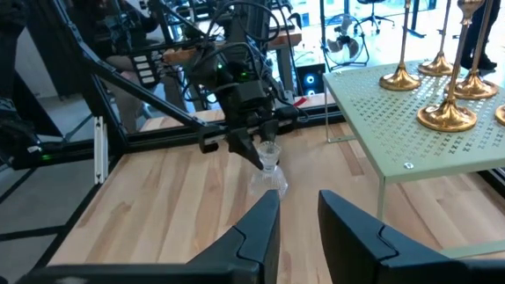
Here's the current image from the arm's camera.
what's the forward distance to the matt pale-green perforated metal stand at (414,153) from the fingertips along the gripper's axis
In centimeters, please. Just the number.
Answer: 20.0
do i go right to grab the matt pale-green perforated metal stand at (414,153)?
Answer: Yep.
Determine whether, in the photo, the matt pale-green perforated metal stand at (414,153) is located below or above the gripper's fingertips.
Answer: Above.
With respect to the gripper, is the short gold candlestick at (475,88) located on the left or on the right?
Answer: right
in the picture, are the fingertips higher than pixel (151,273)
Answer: Yep.
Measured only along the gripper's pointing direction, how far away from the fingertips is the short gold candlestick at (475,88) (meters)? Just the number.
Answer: 0.309
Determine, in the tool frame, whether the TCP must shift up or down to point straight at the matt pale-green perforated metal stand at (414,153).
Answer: down
